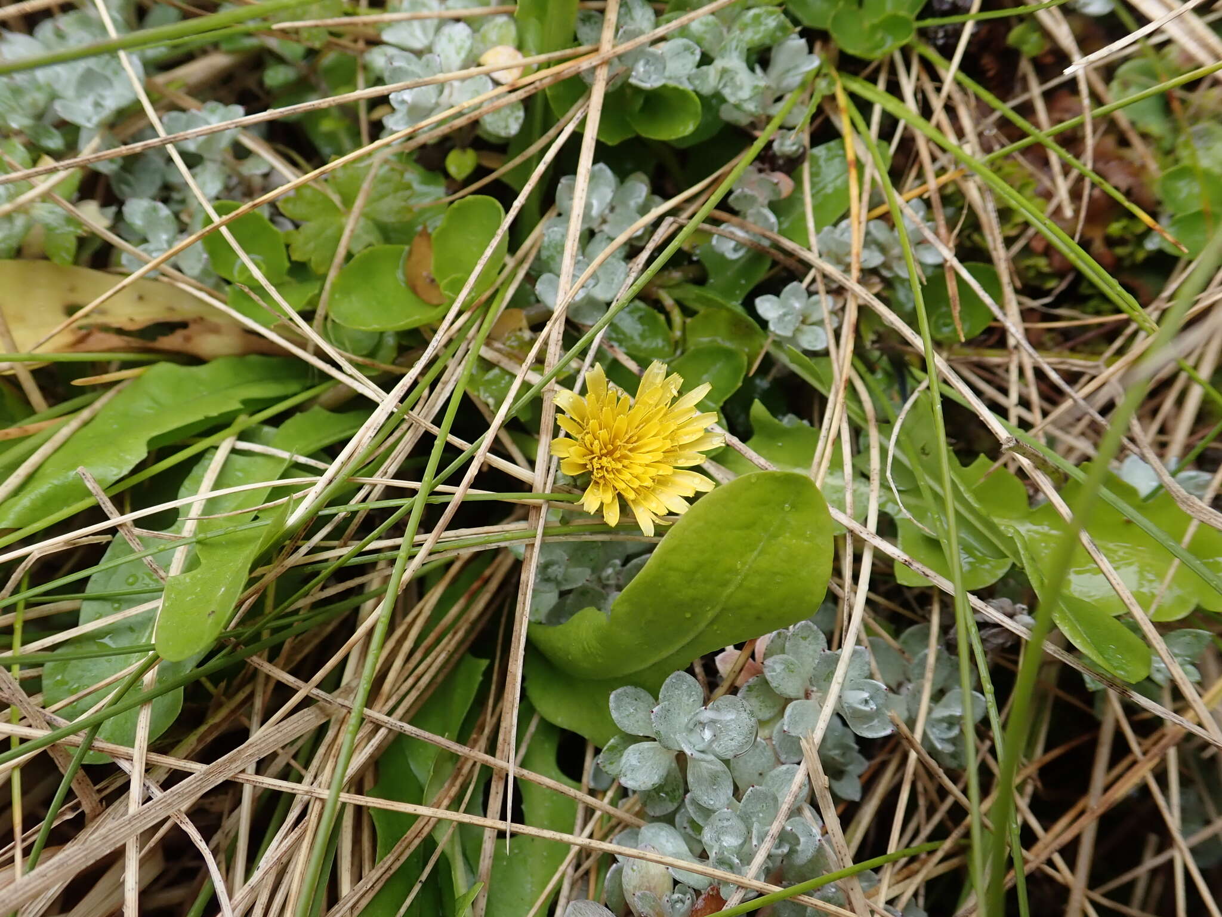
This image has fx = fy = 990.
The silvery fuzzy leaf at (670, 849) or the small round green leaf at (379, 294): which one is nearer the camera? silvery fuzzy leaf
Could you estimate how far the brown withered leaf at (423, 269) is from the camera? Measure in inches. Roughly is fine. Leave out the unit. 7
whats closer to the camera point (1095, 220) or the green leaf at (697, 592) green leaf at (697, 592)
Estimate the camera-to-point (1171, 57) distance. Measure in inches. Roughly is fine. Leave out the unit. 7
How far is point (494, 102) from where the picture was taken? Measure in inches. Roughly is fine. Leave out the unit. 7
